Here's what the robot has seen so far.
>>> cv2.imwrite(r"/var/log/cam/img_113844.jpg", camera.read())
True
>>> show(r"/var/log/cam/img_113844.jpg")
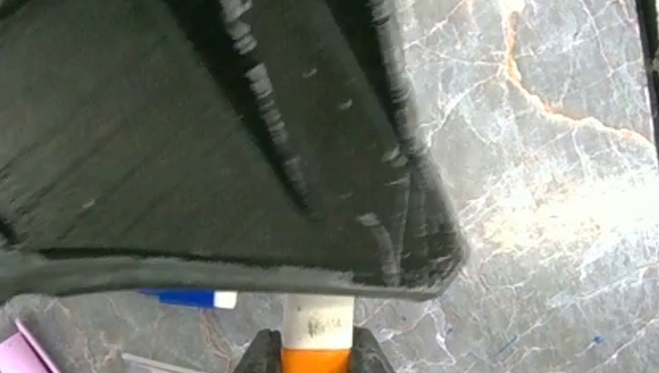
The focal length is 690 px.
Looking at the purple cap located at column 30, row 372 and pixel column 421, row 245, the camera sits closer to pixel column 421, row 245.
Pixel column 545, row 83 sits 26.7 cm from the camera.
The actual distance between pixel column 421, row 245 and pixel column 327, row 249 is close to 2.1 cm.
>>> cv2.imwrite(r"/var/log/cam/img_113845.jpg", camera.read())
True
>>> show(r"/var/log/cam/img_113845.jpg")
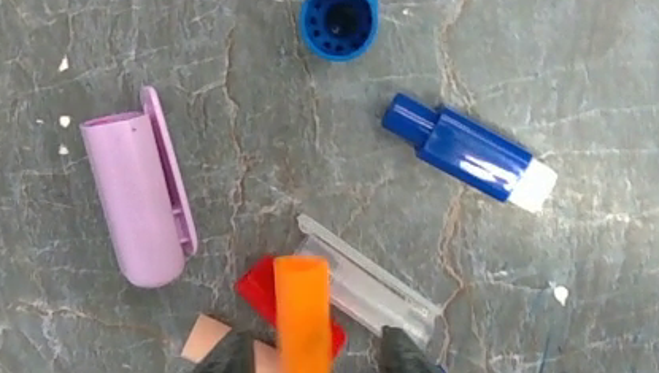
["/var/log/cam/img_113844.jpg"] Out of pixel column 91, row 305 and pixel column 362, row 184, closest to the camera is pixel column 362, row 184.
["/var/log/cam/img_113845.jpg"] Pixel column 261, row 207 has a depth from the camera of 17.4 cm.
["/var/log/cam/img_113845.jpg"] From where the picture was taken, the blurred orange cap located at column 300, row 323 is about 15.2 cm away.
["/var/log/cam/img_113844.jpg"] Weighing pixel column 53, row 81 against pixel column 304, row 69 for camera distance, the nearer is pixel column 53, row 81.
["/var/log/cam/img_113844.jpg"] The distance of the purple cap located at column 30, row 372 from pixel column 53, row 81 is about 23.5 cm.
